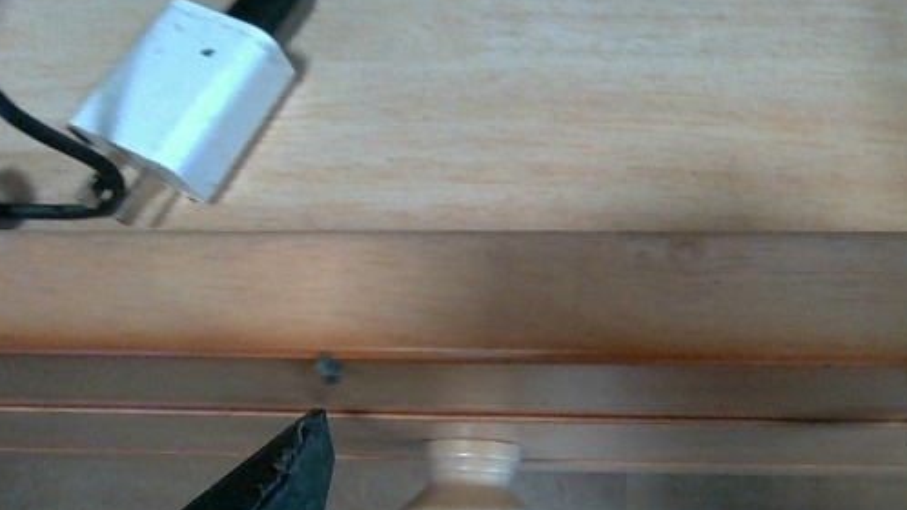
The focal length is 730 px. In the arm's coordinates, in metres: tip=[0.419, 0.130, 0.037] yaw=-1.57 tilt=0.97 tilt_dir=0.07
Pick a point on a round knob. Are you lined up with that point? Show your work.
Round knob: pixel (468, 490)
Spot straight below the gripper: (611, 427)
Gap right in the image ≈ -0.023 m
Gap up in the image ≈ -0.006 m
Image right, in the arm's axes = (cos(yaw), sin(yaw)) = (cos(-1.57), sin(-1.57)) = (0.001, -1.000)
Image up, in the arm's axes = (-sin(yaw), cos(yaw)) = (1.000, 0.001)
Move = gap right · image right + gap up · image up = -0.023 · (0.001, -1.000) + (-0.006) · (1.000, 0.001) = (-0.006, 0.023) m
Target = tip + move = (0.419, 0.130) + (-0.006, 0.023) = (0.413, 0.153) m
Distance to move = √((-0.006)² + 0.023²) = 0.024 m
Lined up (within 0.02 m)? 0.024 ≥ 0.02, so no
